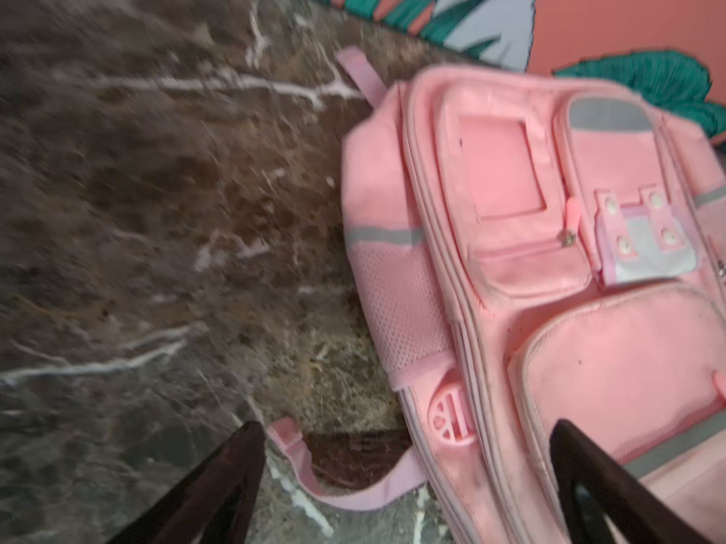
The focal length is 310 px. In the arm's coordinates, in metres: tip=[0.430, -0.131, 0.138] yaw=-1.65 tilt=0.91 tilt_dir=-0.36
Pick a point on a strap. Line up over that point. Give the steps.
Strap: pixel (405, 477)
Spot straight below the gripper: (340, 420)
Gap right in the image: about 0.039 m
Gap up in the image: about -0.030 m
Image right, in the arm's axes = (cos(yaw), sin(yaw)) = (cos(-1.65), sin(-1.65)) = (-0.079, -0.997)
Image up, in the arm's axes = (-sin(yaw), cos(yaw)) = (0.997, -0.079)
Move = gap right * image right + gap up * image up = 0.039 * (-0.079, -0.997) + (-0.030) * (0.997, -0.079) = (-0.033, -0.037) m
New position = tip + move = (0.430, -0.131) + (-0.033, -0.037) = (0.397, -0.168) m
Distance to move = sqrt((-0.033)^2 + (-0.037)^2) = 0.050 m
Lined up before the move (within 0.02 m)? 0.050 >= 0.02, so no
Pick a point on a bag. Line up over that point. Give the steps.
Bag: pixel (541, 223)
Spot straight below the gripper: (340, 420)
Gap right in the image: about 0.134 m
Gap up in the image: about 0.127 m
Image right, in the arm's axes = (cos(yaw), sin(yaw)) = (cos(-1.65), sin(-1.65)) = (-0.079, -0.997)
Image up, in the arm's axes = (-sin(yaw), cos(yaw)) = (0.997, -0.079)
Move = gap right * image right + gap up * image up = 0.134 * (-0.079, -0.997) + 0.127 * (0.997, -0.079) = (0.116, -0.144) m
New position = tip + move = (0.430, -0.131) + (0.116, -0.144) = (0.546, -0.275) m
Distance to move = sqrt(0.116^2 + (-0.144)^2) = 0.185 m
Lined up before the move (within 0.02 m)? 0.185 >= 0.02, so no
